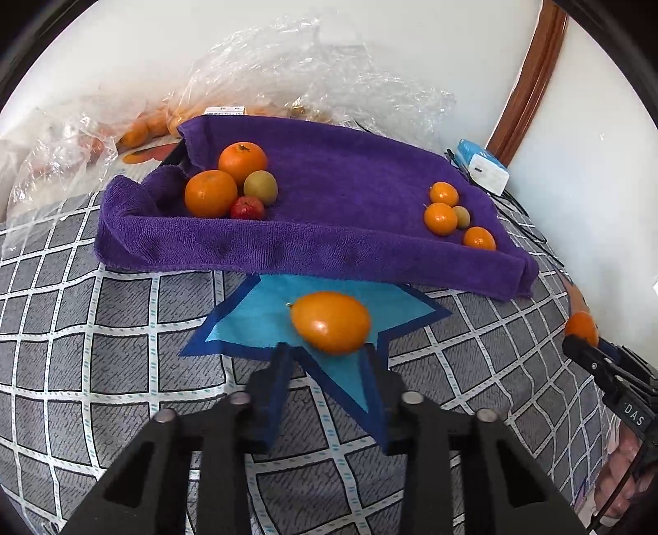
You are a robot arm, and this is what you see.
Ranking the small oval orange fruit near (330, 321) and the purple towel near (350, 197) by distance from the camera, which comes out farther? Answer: the purple towel
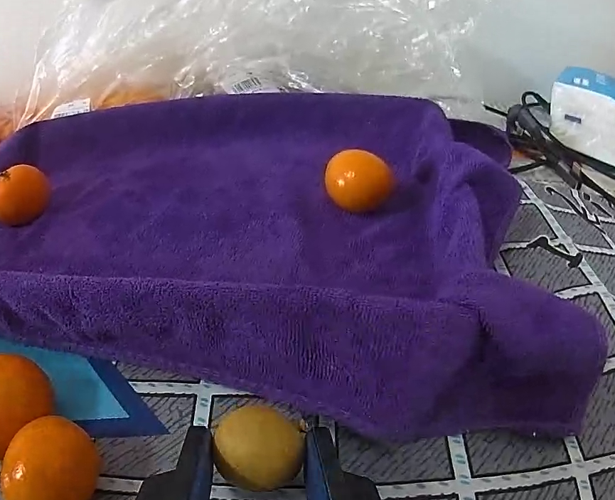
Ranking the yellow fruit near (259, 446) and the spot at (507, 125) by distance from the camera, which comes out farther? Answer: the spot at (507, 125)
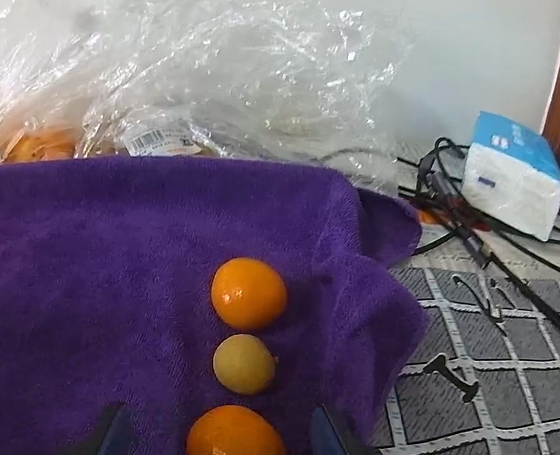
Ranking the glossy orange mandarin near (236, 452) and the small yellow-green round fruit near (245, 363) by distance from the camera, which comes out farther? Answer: the small yellow-green round fruit
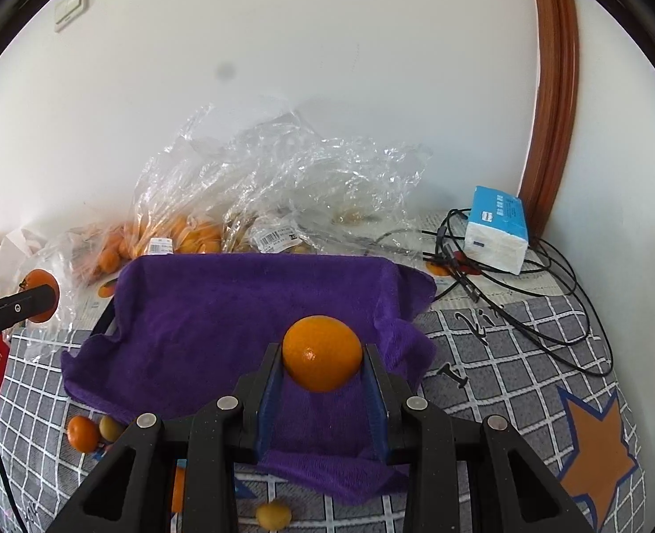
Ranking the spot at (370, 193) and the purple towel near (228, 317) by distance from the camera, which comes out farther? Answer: the spot at (370, 193)
